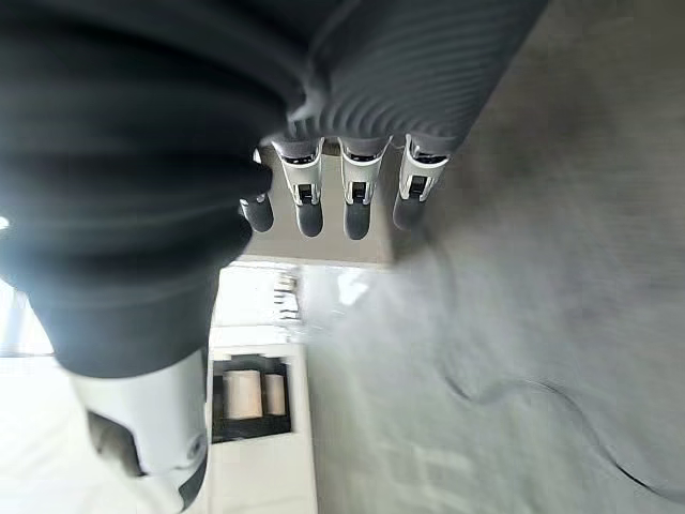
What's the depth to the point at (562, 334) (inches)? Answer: Maybe 28.1 inches.
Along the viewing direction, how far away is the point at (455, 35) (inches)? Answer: Estimated at 2.5 inches.
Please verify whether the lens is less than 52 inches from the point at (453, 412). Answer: yes
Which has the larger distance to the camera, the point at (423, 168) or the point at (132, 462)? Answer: Looks like the point at (423, 168).
